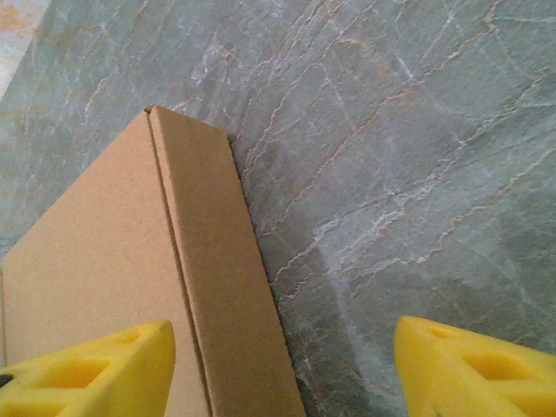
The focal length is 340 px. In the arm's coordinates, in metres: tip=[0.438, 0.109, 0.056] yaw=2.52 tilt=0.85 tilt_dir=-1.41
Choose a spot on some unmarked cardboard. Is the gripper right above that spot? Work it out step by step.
Unmarked cardboard: pixel (148, 241)
Going straight down, the gripper lands at: (347, 311)
Error right in the picture: about -0.060 m
Error up in the picture: about 0.026 m
Picture right, in the arm's axes = (cos(yaw), sin(yaw)) = (cos(2.52), sin(2.52)) = (-0.813, 0.582)
Picture up, in the arm's axes = (-sin(yaw), cos(yaw)) = (-0.582, -0.813)
Move = error right * picture right + error up * picture up = -0.060 * (-0.813, 0.582) + 0.026 * (-0.582, -0.813) = (0.034, -0.056) m
New position = tip + move = (0.438, 0.109) + (0.034, -0.056) = (0.472, 0.053) m
Length of the move = sqrt(0.034^2 + (-0.056)^2) = 0.066 m
Lined up (within 0.02 m)? 0.066 >= 0.02, so no
